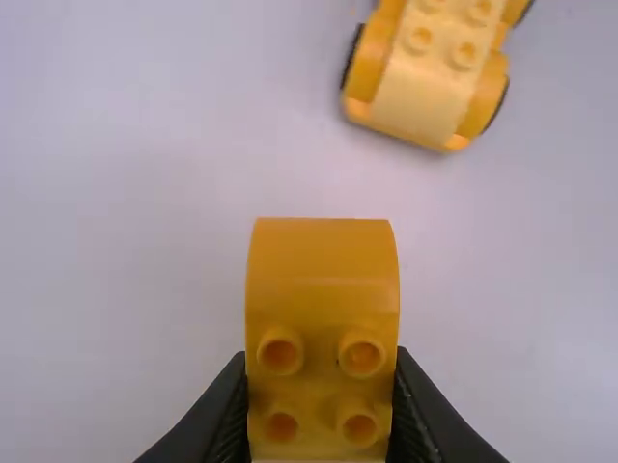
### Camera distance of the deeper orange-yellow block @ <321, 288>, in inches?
About 3.0 inches.

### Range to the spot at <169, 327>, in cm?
Roughly 16.4 centimetres.

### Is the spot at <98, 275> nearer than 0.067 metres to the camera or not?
No

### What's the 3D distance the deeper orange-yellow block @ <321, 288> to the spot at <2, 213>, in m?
That's roughly 0.166 metres.

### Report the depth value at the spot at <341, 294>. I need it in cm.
7.5 centimetres from the camera.

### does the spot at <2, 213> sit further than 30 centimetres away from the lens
No

